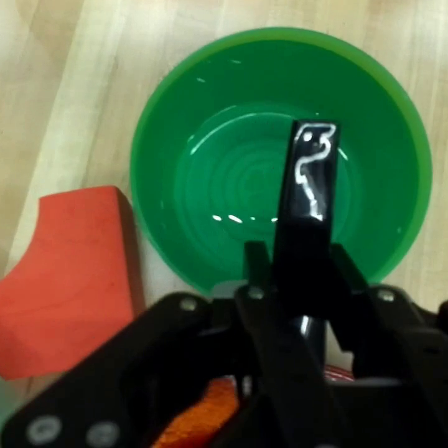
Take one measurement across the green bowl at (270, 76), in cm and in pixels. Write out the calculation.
True size ~ 12.3 cm
Opposite edges: (131, 166), (428, 148)
Size in the image = sqrt((428 - 131)**2 + (166 - 148)**2) = 298 px
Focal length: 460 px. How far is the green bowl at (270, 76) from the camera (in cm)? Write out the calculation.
Depth = focal length * true size / size in the image = 460 * 12.3 / 298 = 19.0 cm
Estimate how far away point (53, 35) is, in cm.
26.0
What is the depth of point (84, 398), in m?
0.09
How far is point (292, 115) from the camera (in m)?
0.23
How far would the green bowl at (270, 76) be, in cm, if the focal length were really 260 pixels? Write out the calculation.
Depth = focal length * true size / size in the image = 260 * 12.3 / 298 = 10.7 cm
